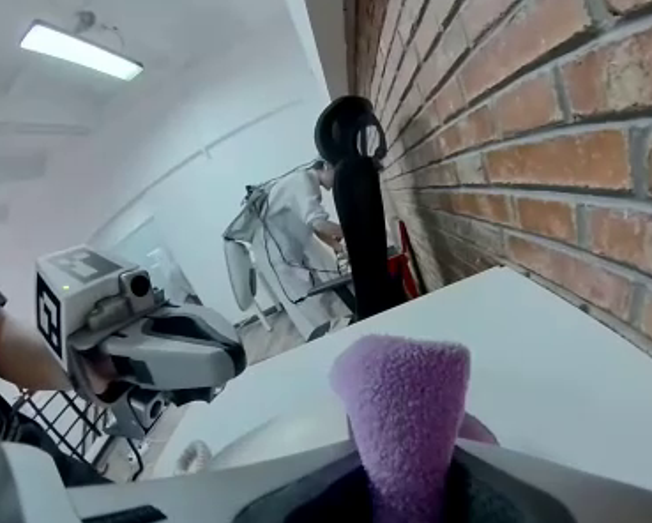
Operator: Estimate depth: point (246, 325). Report lengths in feet. A rough figure will do. Reply in plain English.
Robot: Roughly 13 ft.
Operator: Please report the distance between the lens and point (212, 163). Report lengths in feet. A rough figure will do. Reply in plain English.
Robot: Roughly 11 ft from the viewpoint.
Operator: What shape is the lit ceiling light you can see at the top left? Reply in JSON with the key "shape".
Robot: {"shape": "rectangular"}
Operator: If you measured straight from the spot located at (403, 407) to point (212, 163) with a ruler, what would you get? Report lengths in feet. A rough figure will do. Reply in plain English.
Robot: It comes to 12 ft.
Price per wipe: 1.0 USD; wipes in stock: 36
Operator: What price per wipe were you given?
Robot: The price per wipe is 1.0 USD.
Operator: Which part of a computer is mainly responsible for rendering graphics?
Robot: The graphics processing unit (GPU)
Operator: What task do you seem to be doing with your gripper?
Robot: Holding a fuzzy purple cloth over a white table
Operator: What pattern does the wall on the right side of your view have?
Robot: The wall has rows of reddish-orange bricks separated by grey mortar lines.
